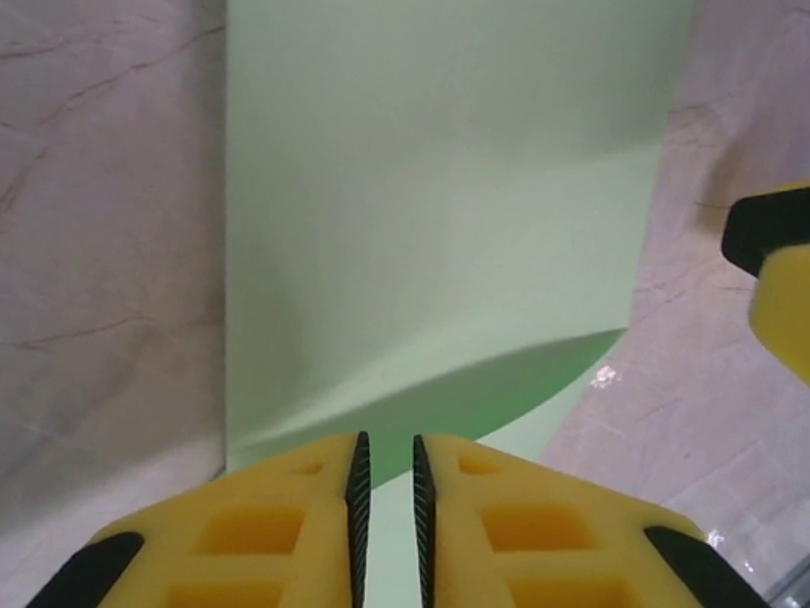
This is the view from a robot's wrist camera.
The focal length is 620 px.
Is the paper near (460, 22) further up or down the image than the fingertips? up
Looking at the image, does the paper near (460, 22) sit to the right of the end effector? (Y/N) Y
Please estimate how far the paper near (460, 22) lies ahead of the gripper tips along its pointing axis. 4.1 cm
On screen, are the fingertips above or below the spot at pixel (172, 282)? below
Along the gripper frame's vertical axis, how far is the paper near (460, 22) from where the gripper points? 5.8 cm up
